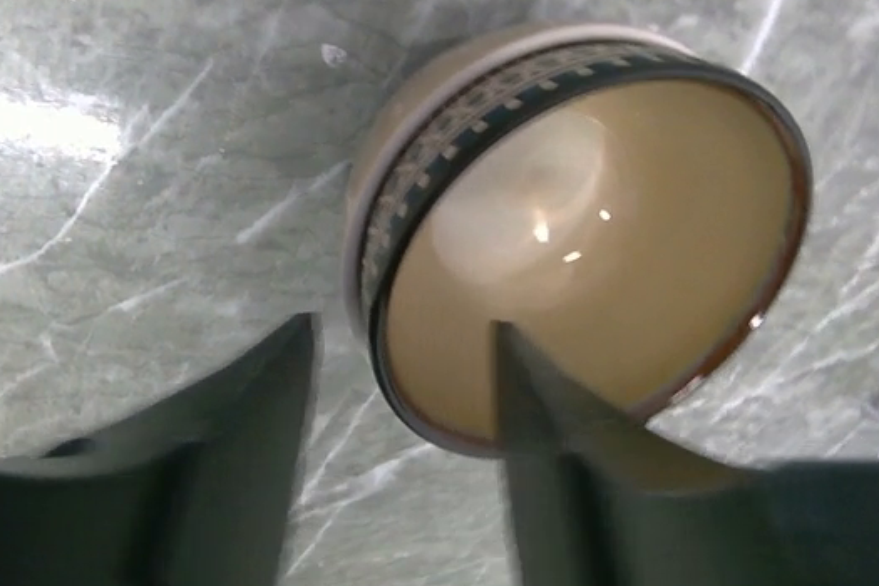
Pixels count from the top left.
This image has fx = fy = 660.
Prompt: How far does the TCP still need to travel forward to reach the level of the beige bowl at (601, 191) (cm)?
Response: ~5.9 cm

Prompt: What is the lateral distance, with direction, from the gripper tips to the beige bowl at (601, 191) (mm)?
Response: right by 57 mm

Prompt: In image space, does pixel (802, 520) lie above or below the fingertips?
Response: below

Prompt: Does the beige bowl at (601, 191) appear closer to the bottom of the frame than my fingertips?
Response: no

